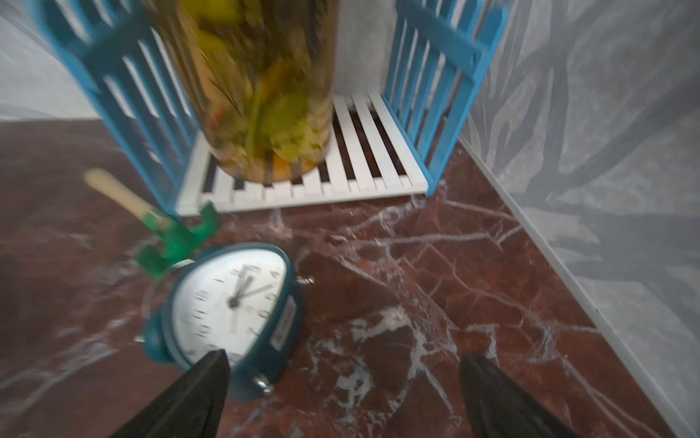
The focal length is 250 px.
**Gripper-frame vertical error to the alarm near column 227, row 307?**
37 millimeters down

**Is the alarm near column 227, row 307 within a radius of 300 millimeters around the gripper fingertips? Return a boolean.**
True

